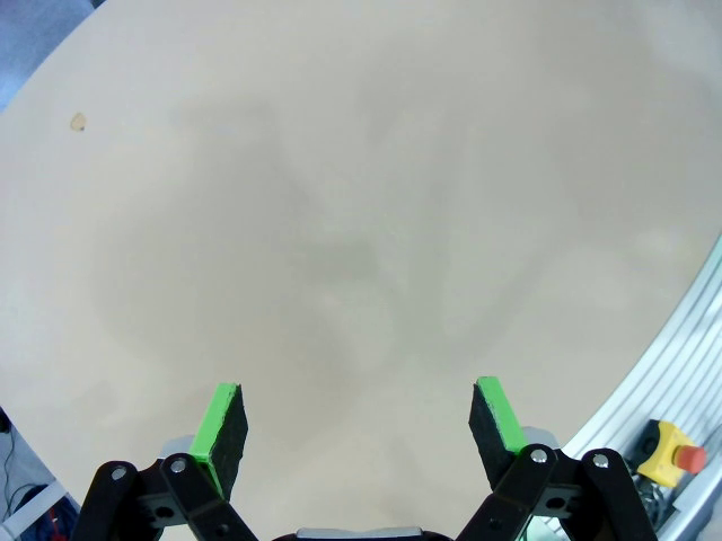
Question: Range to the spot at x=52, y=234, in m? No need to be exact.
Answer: 0.28 m

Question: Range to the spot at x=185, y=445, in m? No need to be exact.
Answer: 0.11 m

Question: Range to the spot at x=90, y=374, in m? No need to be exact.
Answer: 0.28 m

